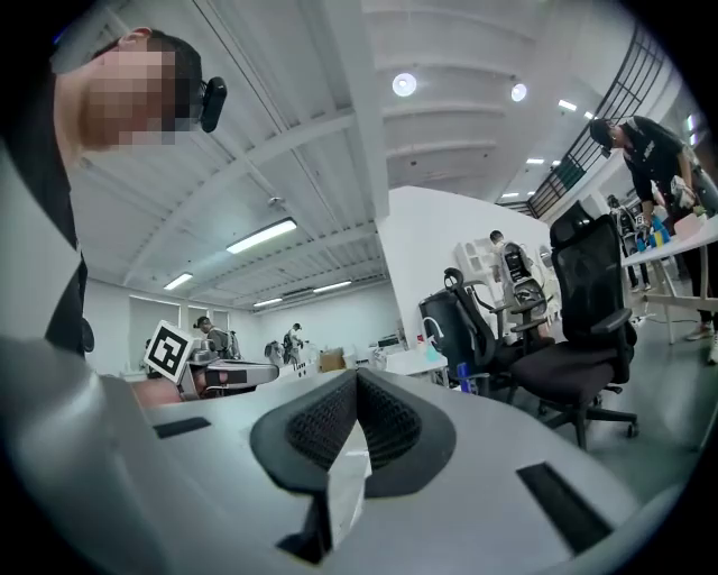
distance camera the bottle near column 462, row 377 47.4 cm or so.
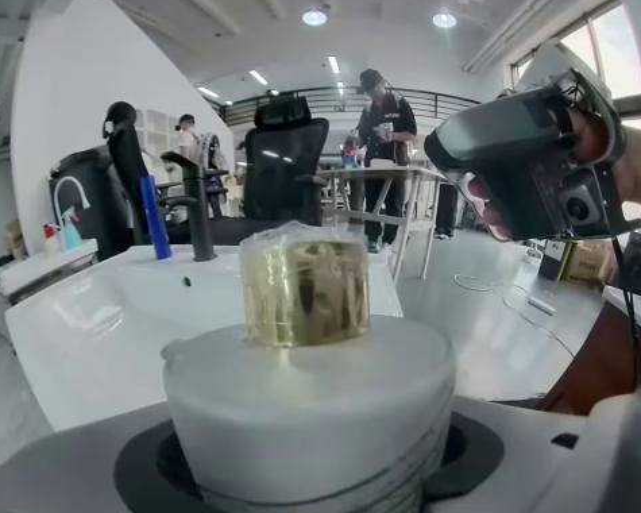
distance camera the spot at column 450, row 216 294.6 cm or so.
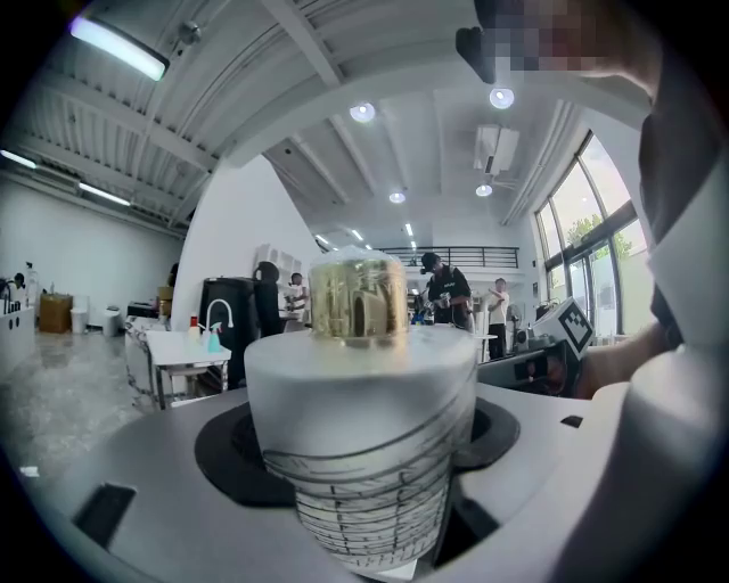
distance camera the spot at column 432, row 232 619.5 cm or so.
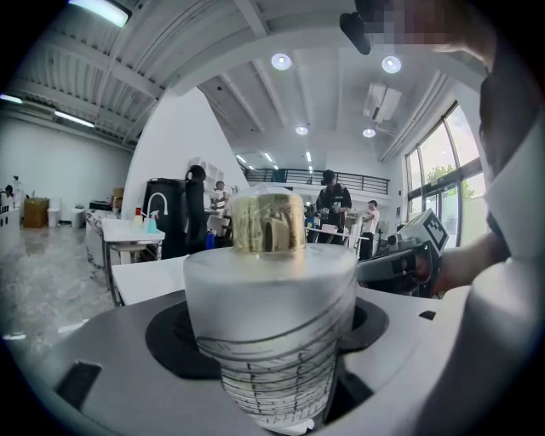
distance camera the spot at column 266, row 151 661.1 cm or so.
